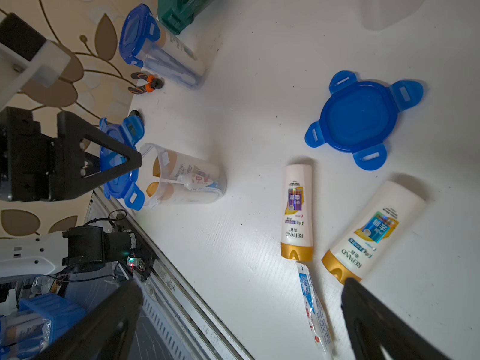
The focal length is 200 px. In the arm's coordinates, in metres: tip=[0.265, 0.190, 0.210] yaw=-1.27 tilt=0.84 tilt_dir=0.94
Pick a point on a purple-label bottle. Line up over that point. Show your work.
Purple-label bottle: pixel (296, 211)
Where the gripper would land: (326, 243)
Offset right in the image ~ -0.028 m
Offset up in the image ~ 0.037 m
Image right, in the arm's axes = (cos(yaw), sin(yaw)) = (cos(-1.27), sin(-1.27)) = (0.296, -0.955)
Image up, in the arm's axes = (-sin(yaw), cos(yaw)) = (0.955, 0.296)
Move = offset right * image right + offset up * image up = -0.028 * (0.296, -0.955) + 0.037 * (0.955, 0.296) = (0.027, 0.038) m
Target = tip + move = (0.265, 0.190) + (0.027, 0.038) = (0.292, 0.228) m
Length of the move = sqrt(0.027**2 + 0.038**2) = 0.047 m
Already lined up (within 0.02 m)? 0.047 >= 0.02, so no
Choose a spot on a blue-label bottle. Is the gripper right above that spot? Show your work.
Blue-label bottle: pixel (376, 230)
Where the gripper would land: (326, 243)
Offset right in the image ~ 0.056 m
Offset up in the image ~ 0.019 m
Image right, in the arm's axes = (cos(yaw), sin(yaw)) = (cos(-1.27), sin(-1.27)) = (0.296, -0.955)
Image up, in the arm's axes = (-sin(yaw), cos(yaw)) = (0.955, 0.296)
Move = offset right * image right + offset up * image up = 0.056 * (0.296, -0.955) + 0.019 * (0.955, 0.296) = (0.035, -0.048) m
Target = tip + move = (0.265, 0.190) + (0.035, -0.048) = (0.300, 0.142) m
Length of the move = sqrt(0.035**2 + (-0.048)**2) = 0.059 m
Lined up (within 0.02 m)? 0.059 >= 0.02, so no
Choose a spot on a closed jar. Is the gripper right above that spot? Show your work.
Closed jar: pixel (162, 49)
Where the gripper would land: (326, 243)
Offset right in the image ~ -0.229 m
Offset up in the image ~ 0.298 m
Image right, in the arm's axes = (cos(yaw), sin(yaw)) = (cos(-1.27), sin(-1.27)) = (0.296, -0.955)
Image up, in the arm's axes = (-sin(yaw), cos(yaw)) = (0.955, 0.296)
Move = offset right * image right + offset up * image up = -0.229 * (0.296, -0.955) + 0.298 * (0.955, 0.296) = (0.217, 0.307) m
Target = tip + move = (0.265, 0.190) + (0.217, 0.307) = (0.482, 0.497) m
Length of the move = sqrt(0.217**2 + 0.307**2) = 0.376 m
Lined up (within 0.02 m)? 0.376 >= 0.02, so no
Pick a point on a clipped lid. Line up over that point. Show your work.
Clipped lid: pixel (136, 33)
Where the gripper would land: (326, 243)
Offset right in the image ~ -0.242 m
Offset up in the image ~ 0.303 m
Image right, in the arm's axes = (cos(yaw), sin(yaw)) = (cos(-1.27), sin(-1.27)) = (0.296, -0.955)
Image up, in the arm's axes = (-sin(yaw), cos(yaw)) = (0.955, 0.296)
Move = offset right * image right + offset up * image up = -0.242 * (0.296, -0.955) + 0.303 * (0.955, 0.296) = (0.218, 0.321) m
Target = tip + move = (0.265, 0.190) + (0.218, 0.321) = (0.483, 0.511) m
Length of the move = sqrt(0.218**2 + 0.321**2) = 0.388 m
Already lined up (within 0.02 m)? 0.388 >= 0.02, so no
